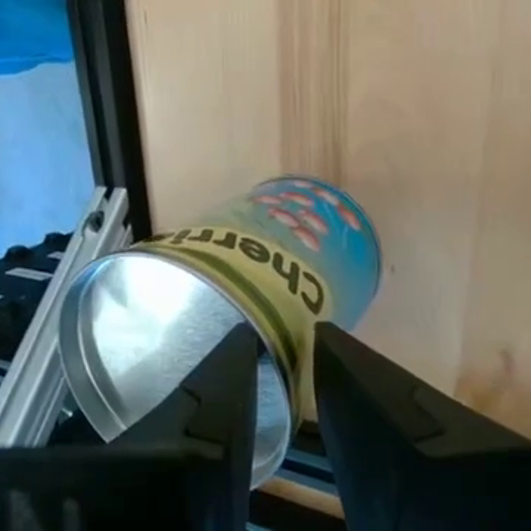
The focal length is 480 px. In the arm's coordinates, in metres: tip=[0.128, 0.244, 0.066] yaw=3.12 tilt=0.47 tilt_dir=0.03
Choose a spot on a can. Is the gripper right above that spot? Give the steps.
Can: pixel (270, 266)
Spot straight below the gripper: (292, 343)
Offset right in the image ≈ -0.010 m
Offset up in the image ≈ 0.014 m
Image right, in the arm's axes = (cos(yaw), sin(yaw)) = (cos(3.12), sin(3.12)) = (-1.000, 0.022)
Image up, in the arm's axes = (-sin(yaw), cos(yaw)) = (-0.022, -1.000)
Move = offset right × image right + offset up × image up = -0.010 × (-1.000, 0.022) + 0.014 × (-0.022, -1.000) = (0.010, -0.014) m
New position = tip + move = (0.128, 0.244) + (0.010, -0.014) = (0.138, 0.230) m
Distance to move = √(0.010² + (-0.014)²) = 0.017 m
Lined up (within 0.02 m)? 0.017 < 0.02, so yes
